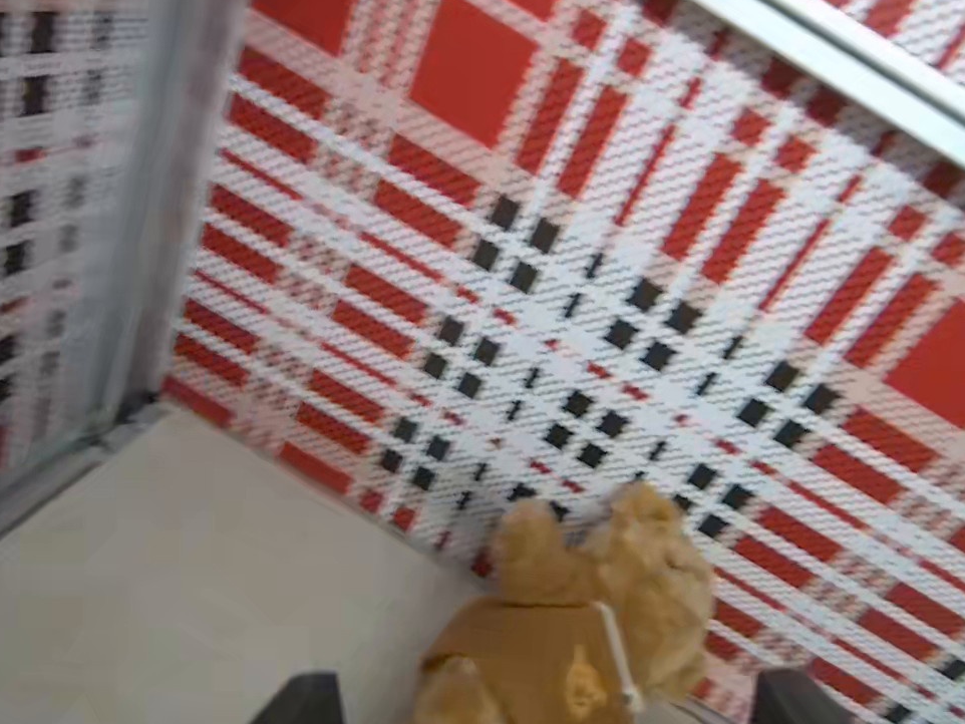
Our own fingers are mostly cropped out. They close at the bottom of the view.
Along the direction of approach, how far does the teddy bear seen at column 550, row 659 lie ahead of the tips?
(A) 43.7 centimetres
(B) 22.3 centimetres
B
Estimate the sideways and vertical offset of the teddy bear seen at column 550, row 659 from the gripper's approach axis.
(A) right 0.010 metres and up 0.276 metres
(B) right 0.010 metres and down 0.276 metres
B
